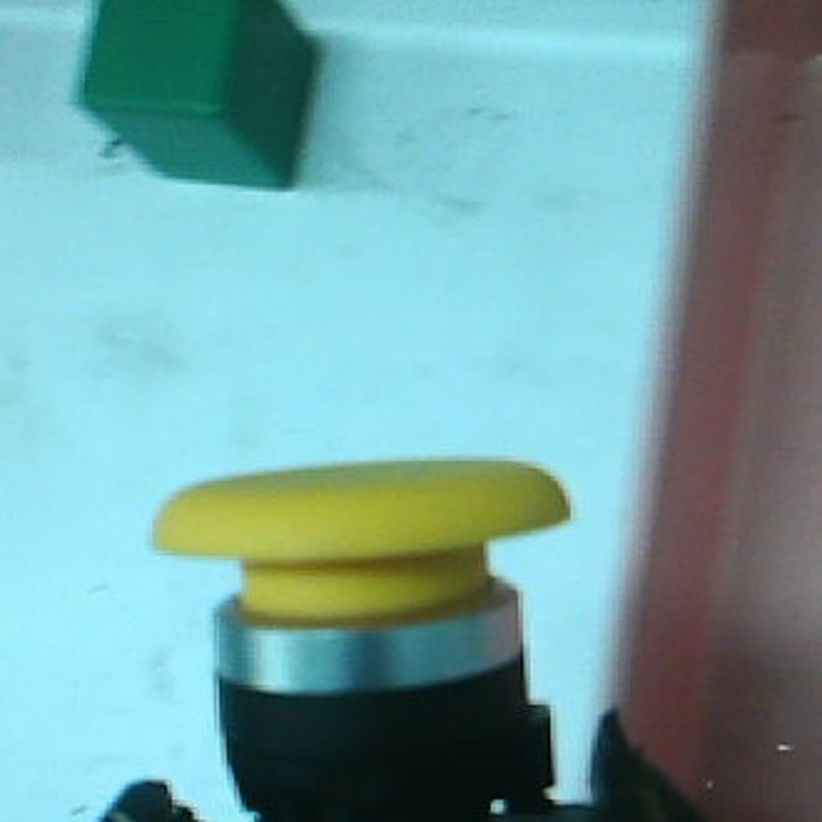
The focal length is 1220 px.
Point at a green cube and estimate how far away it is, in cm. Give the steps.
Pixel: (203, 68)
Edges: (90, 48), (309, 86)
Size in the image = √((309 − 90)² + (86 − 48)²) = 222 px
Actual size ≈ 6.5 cm
Depth = focal length × actual size ÷ size in the image = 1220 × 6.5 ÷ 222 = 35.7 cm
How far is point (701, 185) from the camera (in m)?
0.235
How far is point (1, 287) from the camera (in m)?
0.410
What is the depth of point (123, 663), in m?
0.373
